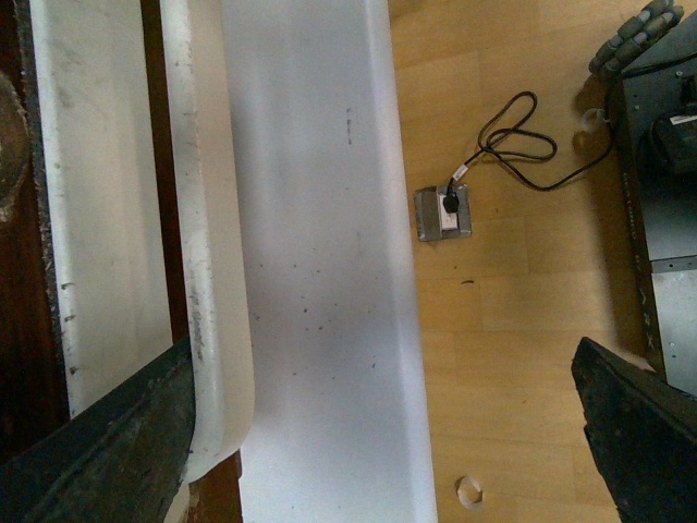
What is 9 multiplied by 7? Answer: 63
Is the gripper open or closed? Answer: Open
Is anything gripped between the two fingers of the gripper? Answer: No, nothing is gripped
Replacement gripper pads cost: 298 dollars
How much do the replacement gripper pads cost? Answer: 298 dollars
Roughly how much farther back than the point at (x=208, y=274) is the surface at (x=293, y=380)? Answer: 18.4 cm
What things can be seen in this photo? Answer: Long white panels, wooden floor, floor outlet, black cable, dark metal equipment, gripper fingers
